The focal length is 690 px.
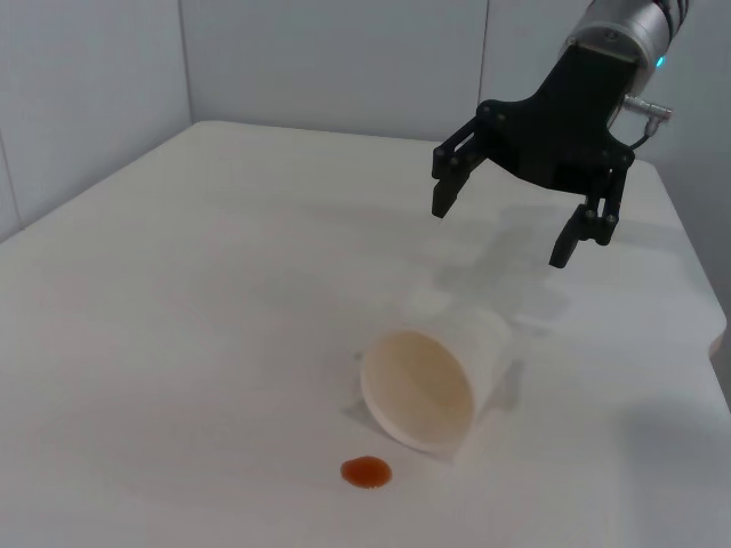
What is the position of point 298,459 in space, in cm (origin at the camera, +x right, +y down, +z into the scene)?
(-3.2, 10.0, 38.2)

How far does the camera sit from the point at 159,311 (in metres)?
0.515

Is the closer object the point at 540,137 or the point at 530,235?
the point at 540,137

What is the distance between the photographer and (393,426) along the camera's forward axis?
40.9cm

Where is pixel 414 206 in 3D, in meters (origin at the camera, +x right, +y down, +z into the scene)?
(0.058, -0.074, 0.718)

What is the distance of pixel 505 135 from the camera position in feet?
1.388

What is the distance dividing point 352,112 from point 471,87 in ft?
0.514

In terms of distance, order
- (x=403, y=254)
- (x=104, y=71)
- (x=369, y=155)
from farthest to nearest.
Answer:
(x=369, y=155)
(x=104, y=71)
(x=403, y=254)

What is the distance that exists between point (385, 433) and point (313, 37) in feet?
2.041

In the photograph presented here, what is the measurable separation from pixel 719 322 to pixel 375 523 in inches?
13.32

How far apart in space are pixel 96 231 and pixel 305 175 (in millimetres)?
245

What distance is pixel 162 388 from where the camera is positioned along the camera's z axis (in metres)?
0.433

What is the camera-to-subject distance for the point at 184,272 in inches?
22.40

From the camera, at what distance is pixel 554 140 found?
16.36 inches

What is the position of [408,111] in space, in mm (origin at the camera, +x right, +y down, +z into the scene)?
(65, -215, 901)

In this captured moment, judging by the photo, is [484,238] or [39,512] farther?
[484,238]

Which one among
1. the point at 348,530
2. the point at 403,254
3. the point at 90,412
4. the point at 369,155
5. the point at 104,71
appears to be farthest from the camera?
the point at 369,155

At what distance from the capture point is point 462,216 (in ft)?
2.292

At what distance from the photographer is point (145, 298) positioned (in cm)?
52.9

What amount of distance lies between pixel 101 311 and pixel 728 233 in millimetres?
758

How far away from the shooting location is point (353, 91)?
2.965 feet

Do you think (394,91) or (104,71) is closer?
(104,71)

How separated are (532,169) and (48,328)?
34.3 centimetres
